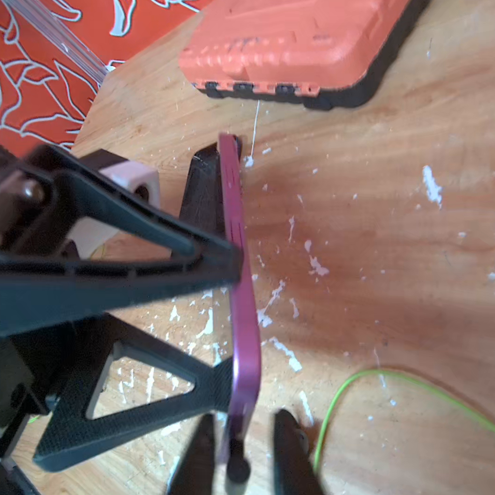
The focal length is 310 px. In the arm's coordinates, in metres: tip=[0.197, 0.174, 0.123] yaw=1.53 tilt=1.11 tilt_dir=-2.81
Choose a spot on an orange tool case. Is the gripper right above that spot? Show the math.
Orange tool case: pixel (296, 39)
Spot straight below the gripper: (253, 429)
Error right in the image ≈ 0.012 m
Error up in the image ≈ 0.266 m
Image right, in the arm's axes = (cos(yaw), sin(yaw)) = (cos(1.53), sin(1.53)) = (0.041, 0.999)
Image up, in the arm's axes = (-sin(yaw), cos(yaw)) = (-0.999, 0.041)
Move = error right * image right + error up * image up = 0.012 * (0.041, 0.999) + 0.266 * (-0.999, 0.041) = (-0.265, 0.023) m
Goal = tip + move = (0.197, 0.174) + (-0.265, 0.023) = (-0.068, 0.197) m
Distance to move = sqrt((-0.265)^2 + 0.023^2) = 0.266 m
Lined up (within 0.02 m)? 0.266 >= 0.02, so no
